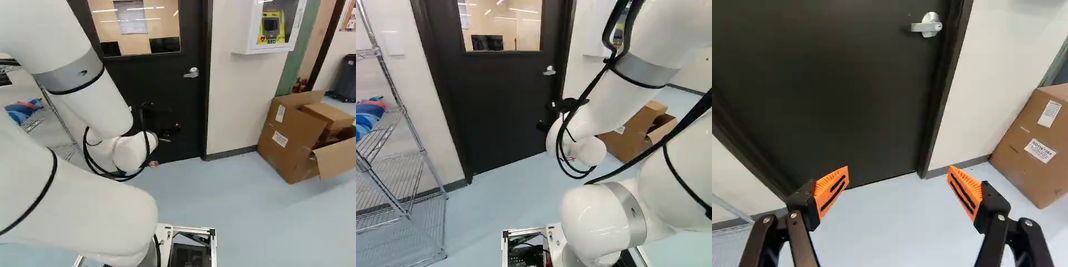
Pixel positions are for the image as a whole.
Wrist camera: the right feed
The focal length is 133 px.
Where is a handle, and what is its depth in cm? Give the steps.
Pixel: (928, 25)
Edge pixels: (922, 19), (934, 36)
Span in the image = √((934 − 922)² + (36 − 19)²) = 21 px
Real span ≈ 7.9 cm
Distance = focal length × real span / span in the image = 133 × 7.9 / 21 = 50.0 cm
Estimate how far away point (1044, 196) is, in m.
0.86
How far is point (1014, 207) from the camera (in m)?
0.93
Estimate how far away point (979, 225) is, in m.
0.12
